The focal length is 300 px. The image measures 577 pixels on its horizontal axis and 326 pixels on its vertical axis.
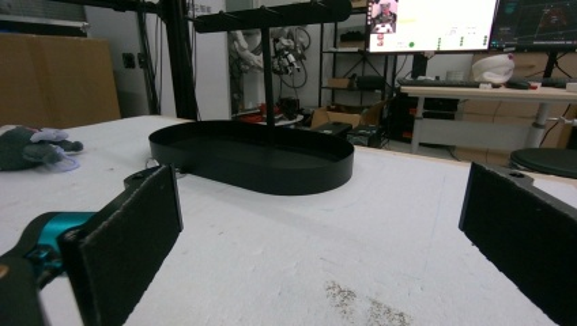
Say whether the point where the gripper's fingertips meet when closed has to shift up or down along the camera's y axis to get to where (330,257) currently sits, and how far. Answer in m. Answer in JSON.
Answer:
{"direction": "down", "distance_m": 0.061}

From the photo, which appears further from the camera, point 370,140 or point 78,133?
point 370,140

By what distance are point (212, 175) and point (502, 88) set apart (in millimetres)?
1419

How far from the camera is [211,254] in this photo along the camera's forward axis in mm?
213

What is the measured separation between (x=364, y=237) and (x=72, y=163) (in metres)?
0.386

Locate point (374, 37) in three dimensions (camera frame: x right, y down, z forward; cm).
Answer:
(47.6, -69.1, 162.5)

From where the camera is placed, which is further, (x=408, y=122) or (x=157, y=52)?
(x=408, y=122)

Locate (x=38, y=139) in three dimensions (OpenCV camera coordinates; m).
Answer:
(-0.315, -0.029, 0.370)

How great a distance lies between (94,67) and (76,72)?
0.354 feet

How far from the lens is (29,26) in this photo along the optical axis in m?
1.848

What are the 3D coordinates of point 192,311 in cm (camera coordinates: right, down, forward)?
(-5.4, 8.4, 16.4)

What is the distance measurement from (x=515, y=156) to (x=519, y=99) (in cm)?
34.9

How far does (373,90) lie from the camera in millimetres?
2958

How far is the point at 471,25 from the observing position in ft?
4.701

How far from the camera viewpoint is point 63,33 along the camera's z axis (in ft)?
6.531

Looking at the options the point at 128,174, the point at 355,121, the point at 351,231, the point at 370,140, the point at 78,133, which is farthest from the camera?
the point at 355,121

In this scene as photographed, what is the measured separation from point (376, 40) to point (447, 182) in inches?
59.18

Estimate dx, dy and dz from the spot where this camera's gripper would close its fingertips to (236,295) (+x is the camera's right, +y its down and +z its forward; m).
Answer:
(-0.040, 0.073, 0.063)

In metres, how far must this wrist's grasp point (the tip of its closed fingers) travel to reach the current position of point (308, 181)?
0.186

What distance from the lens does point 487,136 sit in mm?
1619

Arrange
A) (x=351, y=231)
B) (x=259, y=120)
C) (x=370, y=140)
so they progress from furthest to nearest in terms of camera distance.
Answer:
1. (x=259, y=120)
2. (x=370, y=140)
3. (x=351, y=231)

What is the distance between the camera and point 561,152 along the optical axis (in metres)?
0.993

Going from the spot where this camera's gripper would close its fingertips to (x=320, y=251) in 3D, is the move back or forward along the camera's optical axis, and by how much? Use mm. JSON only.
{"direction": "forward", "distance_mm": 103}

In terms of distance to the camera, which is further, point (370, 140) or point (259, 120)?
point (259, 120)

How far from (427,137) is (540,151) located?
0.771 m

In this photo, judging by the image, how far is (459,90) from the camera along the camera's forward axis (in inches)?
49.81

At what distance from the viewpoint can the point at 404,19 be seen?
1536 millimetres
